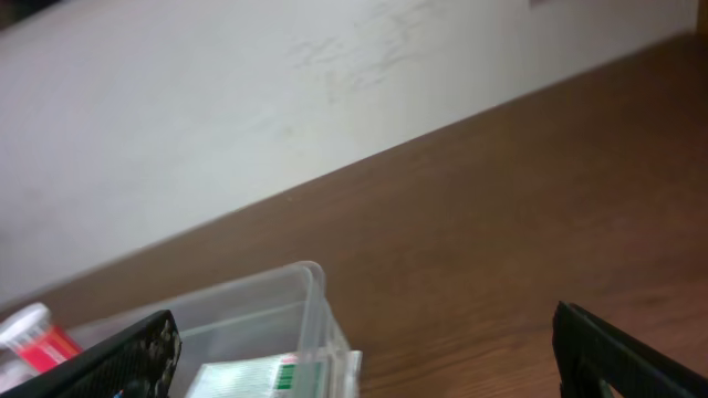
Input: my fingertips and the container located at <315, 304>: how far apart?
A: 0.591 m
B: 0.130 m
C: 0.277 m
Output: B
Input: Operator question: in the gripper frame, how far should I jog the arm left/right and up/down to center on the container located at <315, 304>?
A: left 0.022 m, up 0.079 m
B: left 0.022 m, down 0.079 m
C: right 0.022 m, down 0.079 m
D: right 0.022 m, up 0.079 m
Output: B
